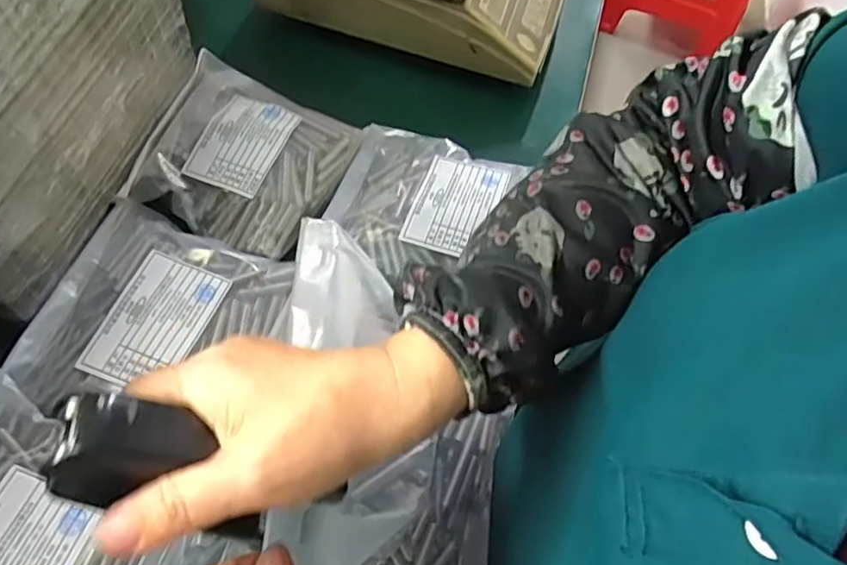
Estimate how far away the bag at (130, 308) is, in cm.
45.9
